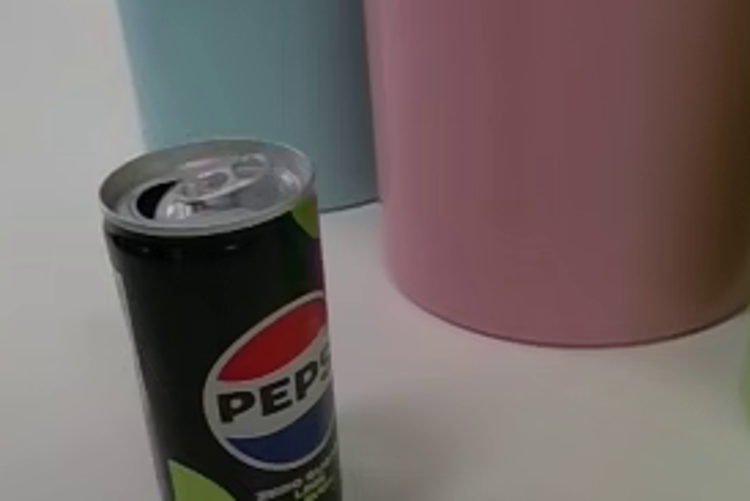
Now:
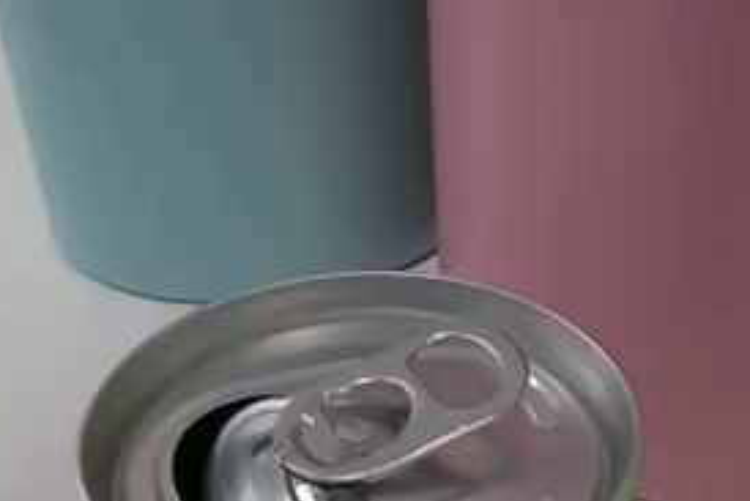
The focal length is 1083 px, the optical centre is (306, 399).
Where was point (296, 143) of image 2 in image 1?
[299, 110]
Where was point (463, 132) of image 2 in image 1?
[374, 100]
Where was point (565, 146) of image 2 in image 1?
[415, 107]
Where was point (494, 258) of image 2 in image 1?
[390, 178]
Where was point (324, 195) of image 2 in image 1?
[318, 146]
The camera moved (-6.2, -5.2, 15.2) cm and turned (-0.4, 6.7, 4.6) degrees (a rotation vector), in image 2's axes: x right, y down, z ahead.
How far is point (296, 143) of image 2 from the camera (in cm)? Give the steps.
In image 1: (299, 110)
Lens distortion: small
Without the rotation = (299, 110) rotated by (0.4, -6.7, -4.6) degrees = (148, 106)
Shift in x = 148 - 296 = -148 px
Pixels from centre = 148 - 306 = -158 px
Depth = (focal length * move right - pixels from centre * move ahead) / shift = (1083 * (-6.2) - (-158) * 15.2) / (-148) = (-6714.6 - (-2401.6)) / (-148) = -4313 / (-148) = 29.1 cm
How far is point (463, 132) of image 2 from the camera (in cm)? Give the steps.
In image 1: (374, 100)
Lens distortion: small
Without the rotation = (374, 100) rotated by (0.4, -6.7, -4.6) degrees = (223, 92)
Shift in x = 223 - 463 = -240 px
Pixels from centre = 223 - 306 = -83 px
Depth = (focal length * move right - pixels from centre * move ahead) / shift = (1083 * (-6.2) - (-83) * 15.2) / (-240) = (-6714.6 - (-1261.6)) / (-240) = -5453 / (-240) = 22.7 cm
